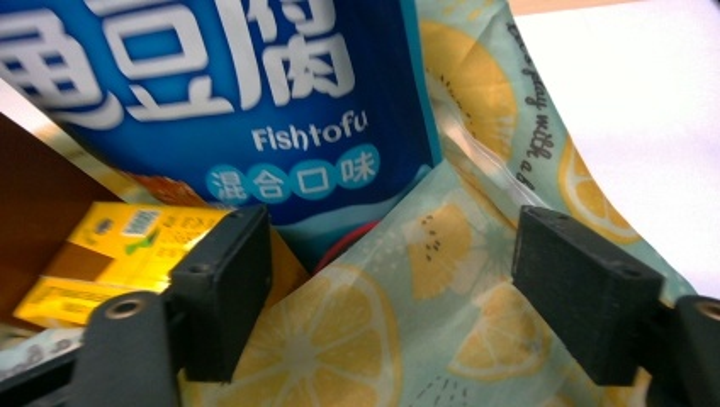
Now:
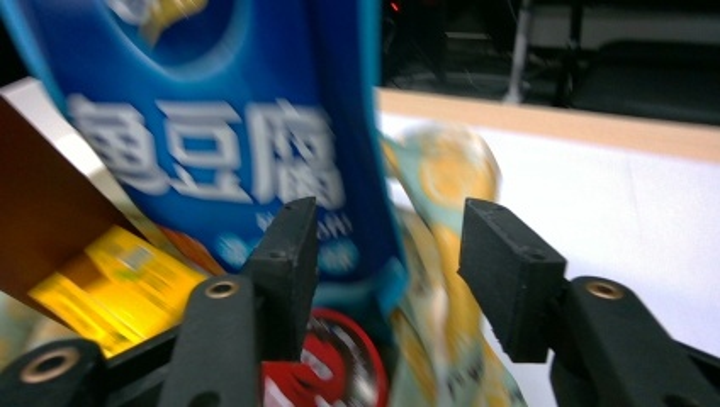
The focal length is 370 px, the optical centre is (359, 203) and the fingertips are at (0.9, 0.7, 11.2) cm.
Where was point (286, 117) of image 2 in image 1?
out of view
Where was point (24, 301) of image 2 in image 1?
[12, 323]
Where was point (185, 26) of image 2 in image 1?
out of view
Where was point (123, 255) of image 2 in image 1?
[120, 226]
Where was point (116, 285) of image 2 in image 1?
[124, 259]
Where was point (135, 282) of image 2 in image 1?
[149, 247]
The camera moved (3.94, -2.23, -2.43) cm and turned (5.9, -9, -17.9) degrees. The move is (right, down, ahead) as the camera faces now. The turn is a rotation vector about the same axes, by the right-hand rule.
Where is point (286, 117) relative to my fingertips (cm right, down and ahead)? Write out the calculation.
Same point in image 1: out of view, so can't triangulate
Depth by eye ≈ 13.1 cm
Right of the camera = (x - centre x) × depth / focal length = (286 - 359) × 13.1 / 370 = -2.6 cm
Down from the camera = (y - centre y) × depth / focal length = (117 - 203) × 13.1 / 370 = -3.0 cm
From the fingertips = (right, down, depth) - fingertips = (-2.6, -3.0, 13.1) - (0.9, 0.7, 11.2) = (-3.5, -3.7, 1.9) cm
Between the fingers? no
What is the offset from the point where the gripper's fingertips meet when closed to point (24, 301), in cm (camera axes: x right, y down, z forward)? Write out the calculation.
Same point in image 1: (12, 323)
Lens distortion: small
Without the rotation = (12, 323) rotated by (-5.9, 9, 17.9) degrees = (79, 254)
Parallax in x = 79 - 24 = 55 px
Pixels from centre = 79 - 359 = -280 px
Depth = (focal length × move right - pixels from centre × move ahead) / parallax = (370 × 3.94 - (-280) × (-2.43)) / 55 = (1457.8 - 680.4) / 55 = 777.4 / 55 = 14.1 cm
Right of the camera = (x - centre x) × depth / focal length = (24 - 359) × 14.1 / 370 = -12.8 cm
Down from the camera = (y - centre y) × depth / focal length = (301 - 203) × 14.1 / 370 = 3.7 cm
From the fingertips = (right, down, depth) - fingertips = (-12.8, 3.7, 14.1) - (0.9, 0.7, 11.2) = (-13.7, 3.0, 2.9) cm
Between the fingers? no
